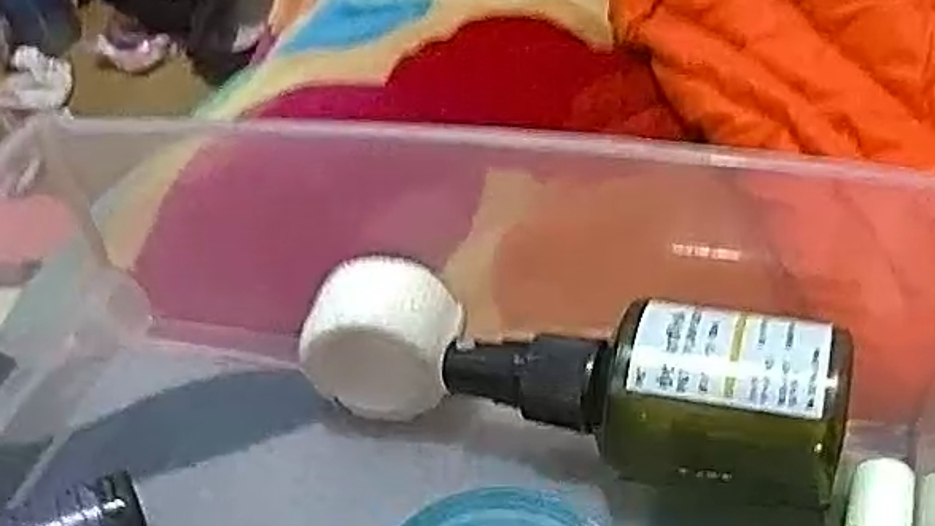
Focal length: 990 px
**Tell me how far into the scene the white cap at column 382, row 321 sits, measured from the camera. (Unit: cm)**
about 23.3 centimetres

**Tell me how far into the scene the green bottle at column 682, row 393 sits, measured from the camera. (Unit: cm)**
about 20.2 centimetres

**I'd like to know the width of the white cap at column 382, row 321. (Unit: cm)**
about 3.5 centimetres

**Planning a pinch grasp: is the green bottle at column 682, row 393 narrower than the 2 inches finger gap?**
yep

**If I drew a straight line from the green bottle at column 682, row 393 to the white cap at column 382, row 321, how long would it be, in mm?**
about 74 millimetres

